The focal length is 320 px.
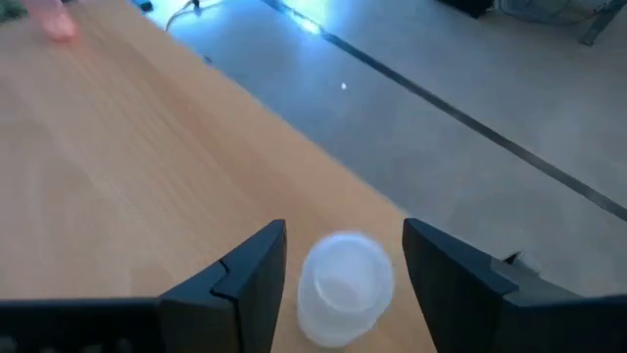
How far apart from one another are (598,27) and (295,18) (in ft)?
6.95

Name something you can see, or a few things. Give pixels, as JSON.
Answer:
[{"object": "clear bottle", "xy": [344, 287]}]

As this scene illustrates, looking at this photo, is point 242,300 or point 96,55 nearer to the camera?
point 242,300

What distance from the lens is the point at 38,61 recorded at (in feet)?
0.78

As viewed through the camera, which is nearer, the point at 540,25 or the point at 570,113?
the point at 570,113

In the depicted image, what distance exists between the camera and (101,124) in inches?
8.31

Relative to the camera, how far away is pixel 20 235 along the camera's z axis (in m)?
0.17

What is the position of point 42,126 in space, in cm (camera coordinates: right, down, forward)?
(-18.2, -3.3, 20.6)

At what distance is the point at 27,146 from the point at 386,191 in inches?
50.78

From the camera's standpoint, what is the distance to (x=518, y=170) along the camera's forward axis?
1510mm

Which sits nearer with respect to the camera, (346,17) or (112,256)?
(112,256)

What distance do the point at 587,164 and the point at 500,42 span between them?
100.6cm

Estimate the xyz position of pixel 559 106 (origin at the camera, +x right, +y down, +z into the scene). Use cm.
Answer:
(136.9, -40.1, 178.8)

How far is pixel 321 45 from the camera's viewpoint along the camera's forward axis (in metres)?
1.96

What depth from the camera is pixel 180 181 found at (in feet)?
0.63

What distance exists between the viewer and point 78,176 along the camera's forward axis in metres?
0.19

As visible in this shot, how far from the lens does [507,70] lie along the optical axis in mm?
1943

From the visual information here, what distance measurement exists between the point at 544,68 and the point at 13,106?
2488mm
